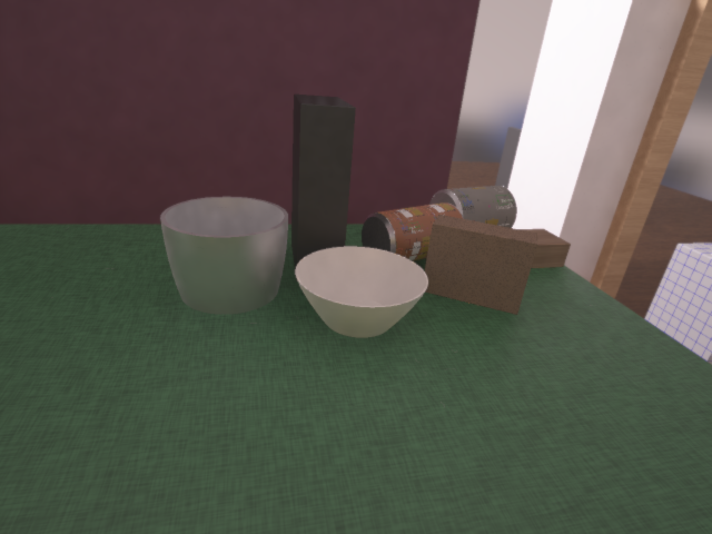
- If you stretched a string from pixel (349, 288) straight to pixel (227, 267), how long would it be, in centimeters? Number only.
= 12.9
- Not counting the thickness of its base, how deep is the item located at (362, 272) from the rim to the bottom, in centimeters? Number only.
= 4.6
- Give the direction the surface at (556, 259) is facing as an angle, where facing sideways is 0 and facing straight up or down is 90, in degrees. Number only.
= 0
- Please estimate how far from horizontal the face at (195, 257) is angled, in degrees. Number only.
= 87
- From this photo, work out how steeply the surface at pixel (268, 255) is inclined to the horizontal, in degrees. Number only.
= 86
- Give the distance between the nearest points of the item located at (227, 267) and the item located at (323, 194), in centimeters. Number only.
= 1.2
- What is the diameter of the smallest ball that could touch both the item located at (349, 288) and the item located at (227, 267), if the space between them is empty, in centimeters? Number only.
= 2.0
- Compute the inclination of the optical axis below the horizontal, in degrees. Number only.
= 26
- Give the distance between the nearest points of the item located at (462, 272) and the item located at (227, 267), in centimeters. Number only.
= 14.5
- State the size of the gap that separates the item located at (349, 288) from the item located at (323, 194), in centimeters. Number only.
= 1.4
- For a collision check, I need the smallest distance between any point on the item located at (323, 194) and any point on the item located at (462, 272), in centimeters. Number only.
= 8.8
